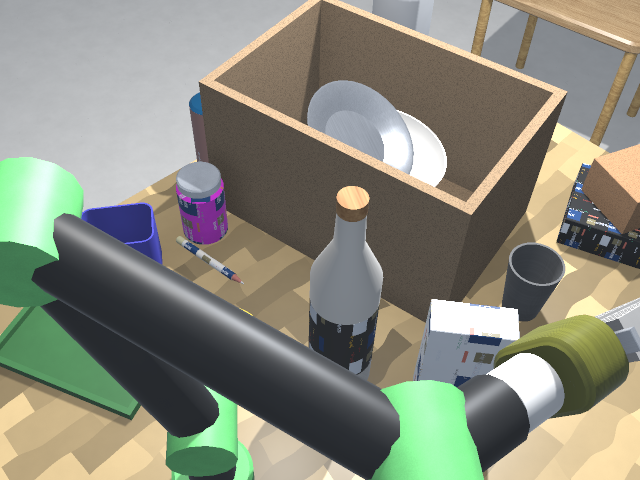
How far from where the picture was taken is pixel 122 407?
83.9cm

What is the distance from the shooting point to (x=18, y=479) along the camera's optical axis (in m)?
0.794

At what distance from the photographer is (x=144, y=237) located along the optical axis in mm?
1004

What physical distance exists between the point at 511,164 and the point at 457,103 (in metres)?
0.213

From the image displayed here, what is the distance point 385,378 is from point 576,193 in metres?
0.396

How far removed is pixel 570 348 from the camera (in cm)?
46.9

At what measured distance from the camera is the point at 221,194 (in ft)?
3.164

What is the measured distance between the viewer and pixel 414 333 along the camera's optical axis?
929 mm

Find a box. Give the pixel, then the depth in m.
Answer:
(463, 340), 0.746 m

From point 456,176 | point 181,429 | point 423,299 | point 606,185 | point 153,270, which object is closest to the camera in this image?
point 153,270

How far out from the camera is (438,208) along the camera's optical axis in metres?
0.790

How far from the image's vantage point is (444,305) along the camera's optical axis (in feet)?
2.493

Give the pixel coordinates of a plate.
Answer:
(362, 122)

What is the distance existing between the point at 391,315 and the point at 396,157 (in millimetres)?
220

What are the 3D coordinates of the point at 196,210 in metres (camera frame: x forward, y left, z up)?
(0.958, 0.163, 0.039)

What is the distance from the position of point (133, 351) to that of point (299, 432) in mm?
184

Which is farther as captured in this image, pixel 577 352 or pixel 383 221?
pixel 383 221

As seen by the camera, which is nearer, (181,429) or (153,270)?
(153,270)

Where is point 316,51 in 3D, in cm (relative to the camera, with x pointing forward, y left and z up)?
(108.9, 0.5, 28.3)
